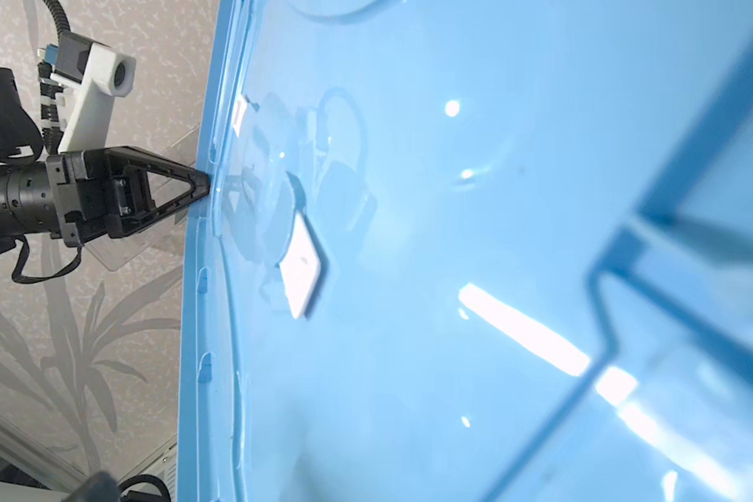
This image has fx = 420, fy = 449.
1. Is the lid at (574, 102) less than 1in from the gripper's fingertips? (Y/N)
N
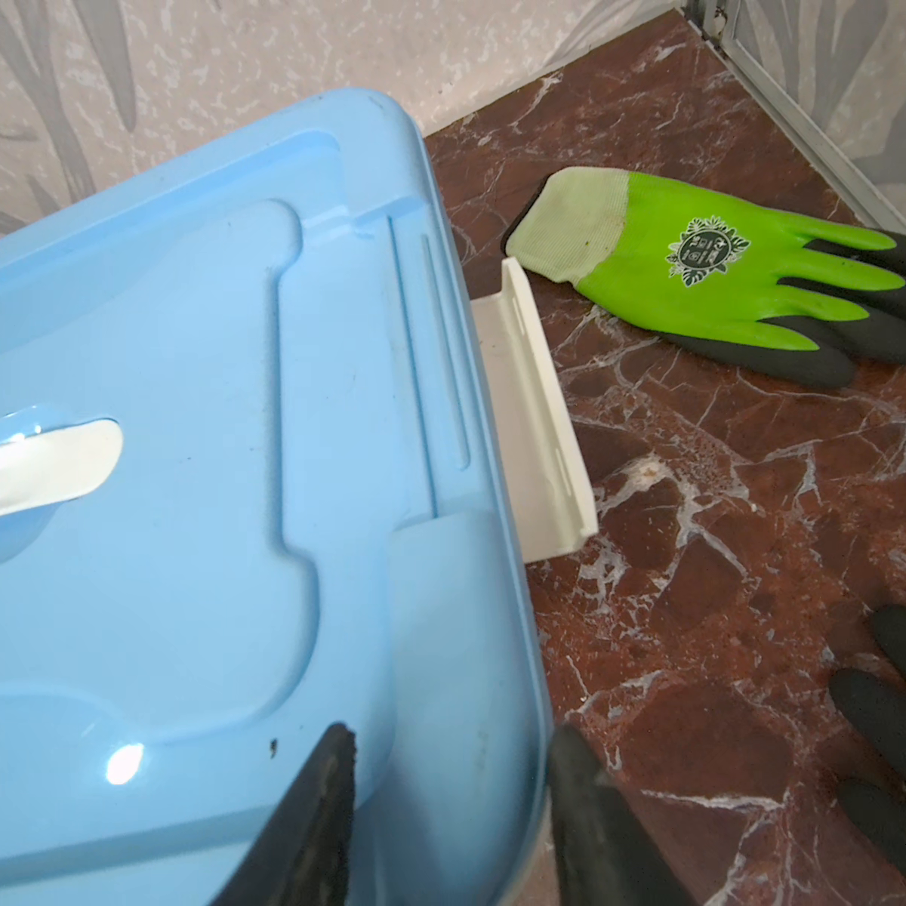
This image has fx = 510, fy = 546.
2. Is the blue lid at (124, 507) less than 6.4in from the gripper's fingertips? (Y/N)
Y
